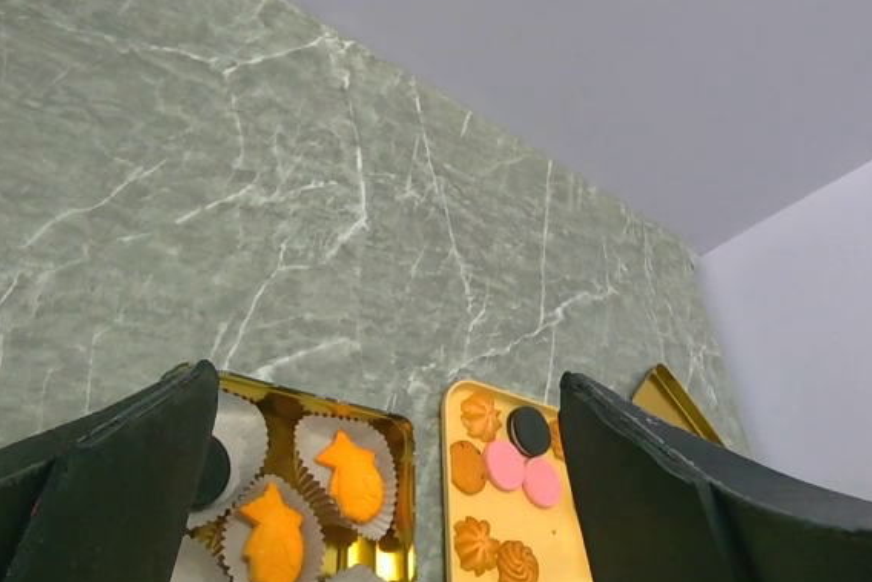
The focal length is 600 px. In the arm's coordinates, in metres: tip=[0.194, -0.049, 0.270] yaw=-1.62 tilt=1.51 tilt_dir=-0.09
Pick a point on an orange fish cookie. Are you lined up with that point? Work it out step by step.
Orange fish cookie: pixel (355, 482)
Going straight down, the gripper lands at: (113, 563)
Error right in the picture: about 0.134 m
Error up in the picture: about 0.068 m
Picture right, in the arm's axes = (cos(yaw), sin(yaw)) = (cos(-1.62), sin(-1.62)) = (-0.049, -0.999)
Picture up, in the arm's axes = (-sin(yaw), cos(yaw)) = (0.999, -0.049)
Move = error right * picture right + error up * picture up = 0.134 * (-0.049, -0.999) + 0.068 * (0.999, -0.049) = (0.061, -0.137) m
Goal = tip + move = (0.194, -0.049) + (0.061, -0.137) = (0.255, -0.186) m
Length of the move = sqrt(0.061^2 + (-0.137)^2) = 0.150 m
Lined up (within 0.02 m)? 0.150 >= 0.02, so no
